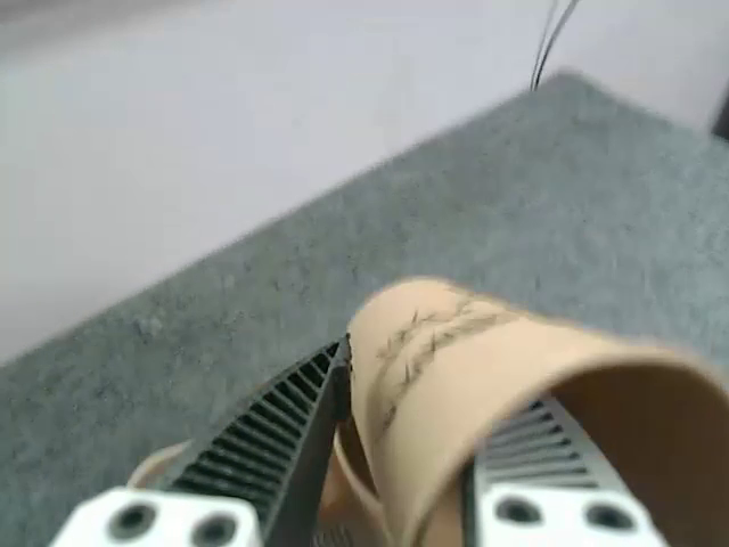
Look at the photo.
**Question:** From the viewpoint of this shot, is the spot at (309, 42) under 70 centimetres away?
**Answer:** yes

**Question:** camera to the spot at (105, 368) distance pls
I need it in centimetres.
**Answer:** approx. 38.9 centimetres

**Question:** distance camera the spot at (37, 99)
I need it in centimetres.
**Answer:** approx. 30.5 centimetres

